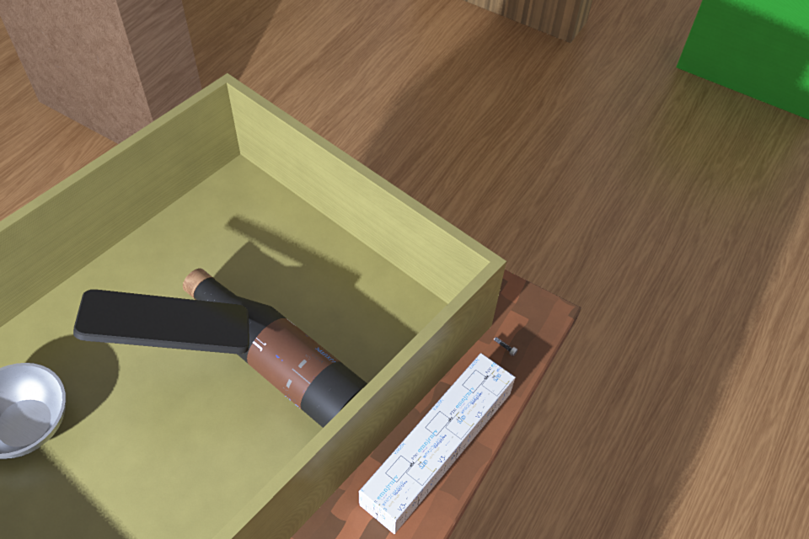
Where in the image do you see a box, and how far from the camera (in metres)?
(436, 443), 0.750 metres

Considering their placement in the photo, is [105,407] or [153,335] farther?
[105,407]

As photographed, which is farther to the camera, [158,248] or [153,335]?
[158,248]

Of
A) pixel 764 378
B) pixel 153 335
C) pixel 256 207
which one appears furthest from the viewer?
pixel 764 378

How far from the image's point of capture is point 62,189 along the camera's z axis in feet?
2.658

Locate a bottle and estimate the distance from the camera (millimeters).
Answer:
(286,354), 774 millimeters

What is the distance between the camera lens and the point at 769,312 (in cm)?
192.3

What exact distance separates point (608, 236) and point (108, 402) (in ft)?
4.927

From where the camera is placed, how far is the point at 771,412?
1768 millimetres

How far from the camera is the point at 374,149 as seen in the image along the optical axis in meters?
2.194

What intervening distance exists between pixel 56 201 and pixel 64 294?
0.118 metres

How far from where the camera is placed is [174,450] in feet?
2.543

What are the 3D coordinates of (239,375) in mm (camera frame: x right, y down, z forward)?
(-170, 109, 825)

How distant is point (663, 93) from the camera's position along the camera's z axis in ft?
7.758

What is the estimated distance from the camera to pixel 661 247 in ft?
6.652

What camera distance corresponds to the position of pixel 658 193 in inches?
83.99

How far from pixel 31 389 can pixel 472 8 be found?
6.887 feet

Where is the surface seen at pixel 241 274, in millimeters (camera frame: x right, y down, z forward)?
(-183, 5, 899)

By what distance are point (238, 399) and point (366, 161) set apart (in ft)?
4.676
